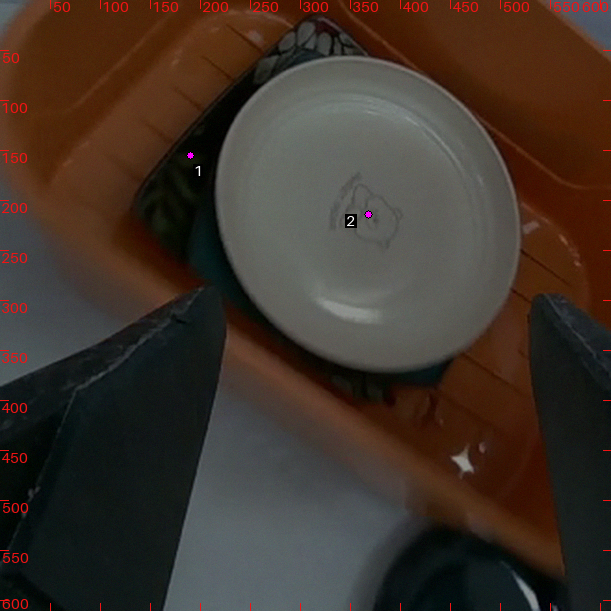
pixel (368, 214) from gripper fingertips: 29.9 cm
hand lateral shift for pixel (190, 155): left 11.5 cm
